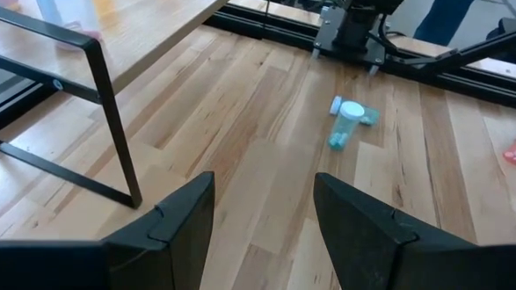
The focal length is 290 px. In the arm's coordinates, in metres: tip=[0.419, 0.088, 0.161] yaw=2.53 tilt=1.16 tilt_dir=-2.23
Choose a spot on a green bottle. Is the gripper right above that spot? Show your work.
Green bottle: pixel (346, 125)
Spot straight below the gripper: below the image
Error right in the image ≈ 0.126 m
Error up in the image ≈ 0.190 m
Image right, in the arm's axes = (cos(yaw), sin(yaw)) = (cos(2.53), sin(2.53)) = (-0.819, 0.574)
Image up, in the arm's axes = (-sin(yaw), cos(yaw)) = (-0.574, -0.819)
Move = error right × image right + error up × image up = 0.126 × (-0.819, 0.574) + 0.190 × (-0.574, -0.819) = (-0.212, -0.083) m
Goal = tip + move = (0.419, 0.088) + (-0.212, -0.083) = (0.207, 0.005) m
Length of the move = √((-0.212)² + (-0.083)²) = 0.228 m
Lined up (within 0.02 m)? 0.228 ≥ 0.02, so no
